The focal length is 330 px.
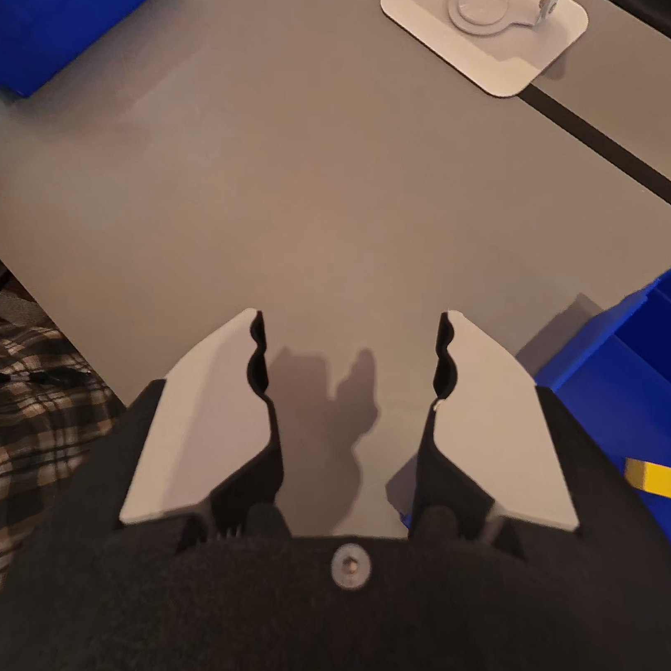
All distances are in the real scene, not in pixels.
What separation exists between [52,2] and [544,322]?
0.68 metres

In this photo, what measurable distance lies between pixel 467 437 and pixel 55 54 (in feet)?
2.19

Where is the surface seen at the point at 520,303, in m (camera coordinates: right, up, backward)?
(0.201, 0.035, -0.348)

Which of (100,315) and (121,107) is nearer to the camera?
(100,315)

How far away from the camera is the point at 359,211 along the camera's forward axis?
388 millimetres

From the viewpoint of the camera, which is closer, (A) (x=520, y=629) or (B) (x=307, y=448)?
(A) (x=520, y=629)

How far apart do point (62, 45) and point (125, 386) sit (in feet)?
1.47

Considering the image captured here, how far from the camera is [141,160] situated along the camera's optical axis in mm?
433

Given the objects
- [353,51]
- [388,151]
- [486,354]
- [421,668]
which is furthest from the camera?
[353,51]

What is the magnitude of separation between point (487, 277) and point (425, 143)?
0.18m

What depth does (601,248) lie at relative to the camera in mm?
348

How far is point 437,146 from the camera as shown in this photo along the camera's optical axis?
15.40 inches

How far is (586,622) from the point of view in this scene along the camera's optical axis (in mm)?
42

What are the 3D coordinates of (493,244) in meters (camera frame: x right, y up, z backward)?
(0.178, 0.102, -0.363)

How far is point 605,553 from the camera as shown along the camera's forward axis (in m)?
0.05

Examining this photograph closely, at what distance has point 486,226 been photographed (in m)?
0.37

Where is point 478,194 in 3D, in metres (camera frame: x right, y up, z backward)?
(0.166, 0.164, -0.375)

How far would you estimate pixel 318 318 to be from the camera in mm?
372

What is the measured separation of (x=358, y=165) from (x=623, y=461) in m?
0.42

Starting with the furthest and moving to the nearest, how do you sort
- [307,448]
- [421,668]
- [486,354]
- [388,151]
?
[388,151] → [307,448] → [486,354] → [421,668]

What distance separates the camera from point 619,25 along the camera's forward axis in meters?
0.39

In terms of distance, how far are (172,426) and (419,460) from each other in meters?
0.06

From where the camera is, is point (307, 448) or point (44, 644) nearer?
point (44, 644)
